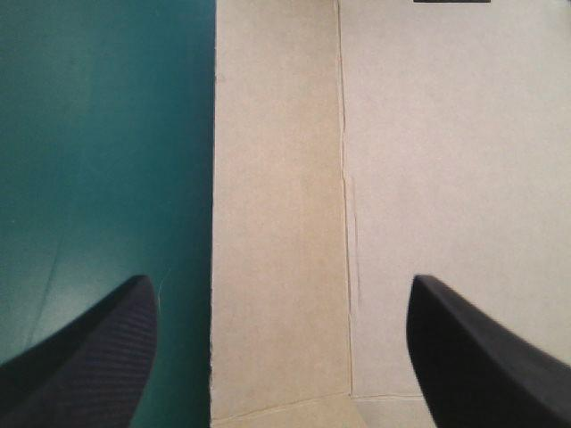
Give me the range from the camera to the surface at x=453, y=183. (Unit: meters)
0.318
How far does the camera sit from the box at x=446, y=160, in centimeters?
32.2
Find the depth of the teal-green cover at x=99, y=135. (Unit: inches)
12.3
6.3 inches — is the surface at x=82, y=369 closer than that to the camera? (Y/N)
Y
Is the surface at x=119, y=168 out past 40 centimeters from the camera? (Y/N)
N
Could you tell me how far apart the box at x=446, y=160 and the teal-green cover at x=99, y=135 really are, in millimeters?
248
